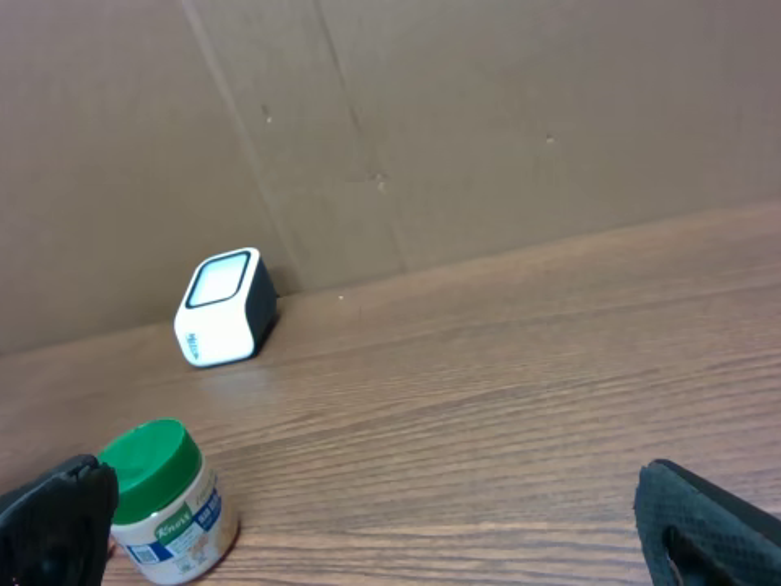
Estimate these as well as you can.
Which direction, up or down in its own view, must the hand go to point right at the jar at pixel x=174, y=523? down
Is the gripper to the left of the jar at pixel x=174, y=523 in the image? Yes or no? No
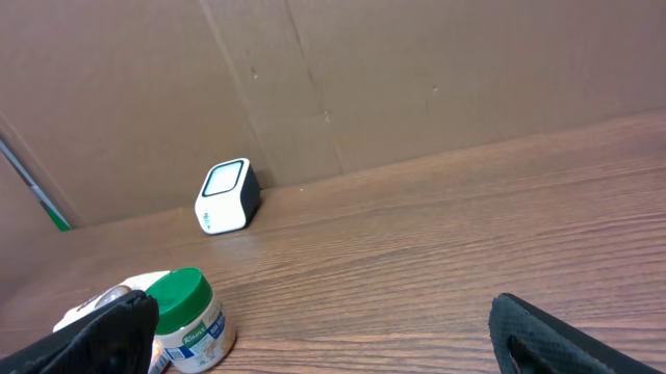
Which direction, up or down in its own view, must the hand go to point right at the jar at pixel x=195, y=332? down
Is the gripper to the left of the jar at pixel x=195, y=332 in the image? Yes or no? No
